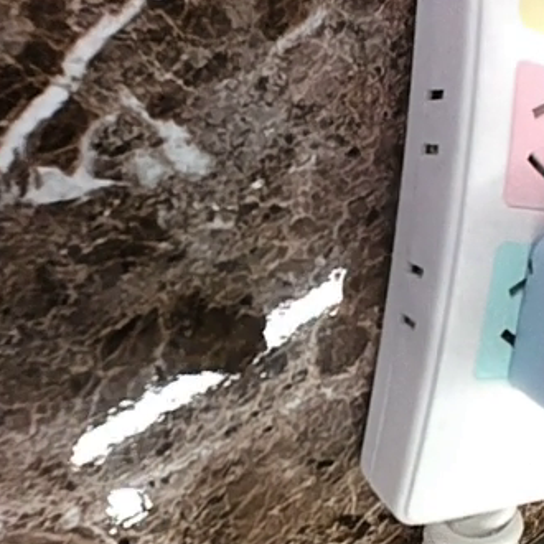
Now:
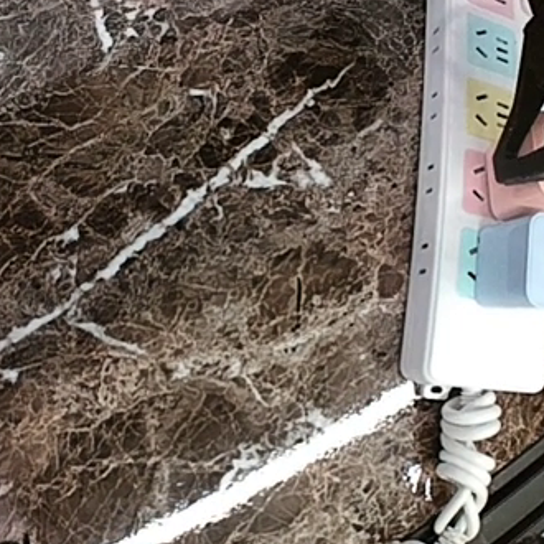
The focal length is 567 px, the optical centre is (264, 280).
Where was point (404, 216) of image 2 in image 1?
[374, 215]
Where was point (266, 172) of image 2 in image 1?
[67, 166]
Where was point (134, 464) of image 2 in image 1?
out of view
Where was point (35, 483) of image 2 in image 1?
out of view
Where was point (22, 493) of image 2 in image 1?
out of view
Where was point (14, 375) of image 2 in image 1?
out of view
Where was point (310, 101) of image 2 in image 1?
out of view
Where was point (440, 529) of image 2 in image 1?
out of view
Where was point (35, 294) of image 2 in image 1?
out of view
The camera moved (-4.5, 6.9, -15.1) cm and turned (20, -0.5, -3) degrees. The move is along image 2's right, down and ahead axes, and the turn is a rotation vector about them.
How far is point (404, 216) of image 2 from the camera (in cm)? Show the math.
In image 1: (374, 215)
Lens distortion: small
Corrected for the turn = (374, 215) rotated by (-20, 0.5, 3) degrees = (380, 422)
Shift in y = 422 - 216 = 206 px
Pixels from centre = 422 - 280 = 142 px
Depth = (focal length * move down - pixels from centre * move ahead) / shift = (567 * 6.9 - 142 * (-15.1)) / 206 = (3912.3 - (-2144.2)) / 206 = 6056.5 / 206 = 29.4 cm
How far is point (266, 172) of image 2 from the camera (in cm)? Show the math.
In image 1: (67, 166)
Lens distortion: too large to triangulate
Estimated depth: about 27.8 cm
